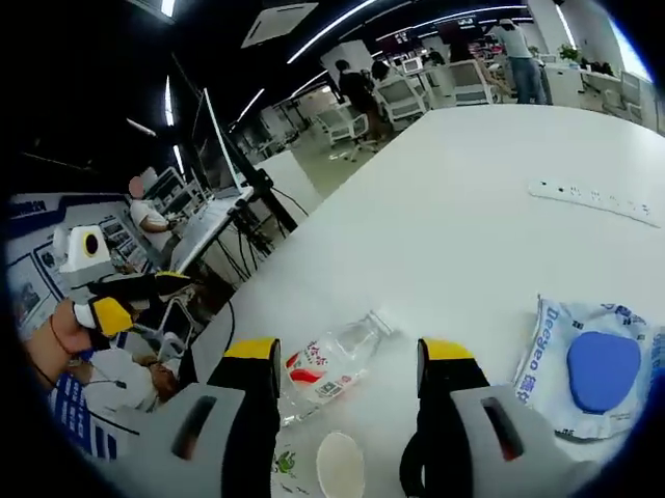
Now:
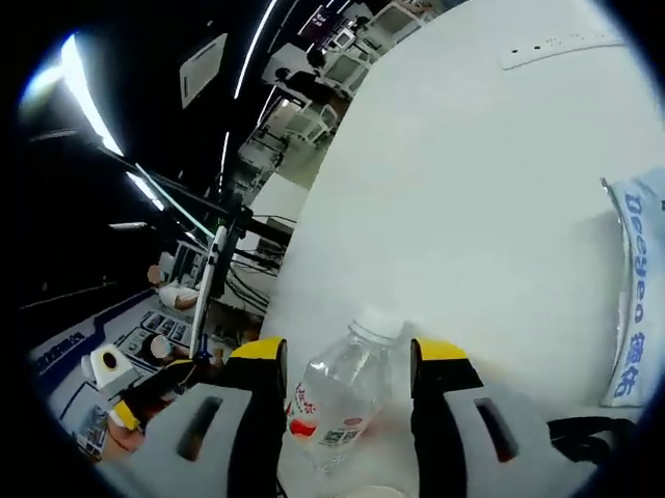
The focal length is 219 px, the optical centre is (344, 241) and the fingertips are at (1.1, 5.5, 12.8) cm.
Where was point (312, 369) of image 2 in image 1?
[326, 334]
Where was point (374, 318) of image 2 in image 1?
[384, 313]
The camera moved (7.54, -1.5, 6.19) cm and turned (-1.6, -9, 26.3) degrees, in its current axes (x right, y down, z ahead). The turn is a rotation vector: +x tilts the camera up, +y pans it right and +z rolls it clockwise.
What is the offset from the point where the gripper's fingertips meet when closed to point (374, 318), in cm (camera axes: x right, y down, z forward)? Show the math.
Match in image 1: (384, 313)
Lens distortion: small
Without the rotation = (384, 313) rotated by (1.6, 9, -26.3) degrees = (448, 276)
Shift in x = 448 − 374 = 74 px
Pixels from centre = 448 − 344 = 104 px
Depth = (focal length × move right − pixels from centre × move ahead) / shift = (219 × 7.54 − 104 × 6.19) / 74 = (1651.26 − 643.76) / 74 = 1007.5 / 74 = 13.6 cm
Right of the camera ≈ 2.0 cm
Down from the camera ≈ 5.0 cm
From the fingertips = (right, down, depth) − fingertips = (2.0, 5.0, 13.6) − (1.1, 5.5, 12.8) = (0.9, -0.5, 0.8) cm
Would closing now pinch that exact spot? maybe
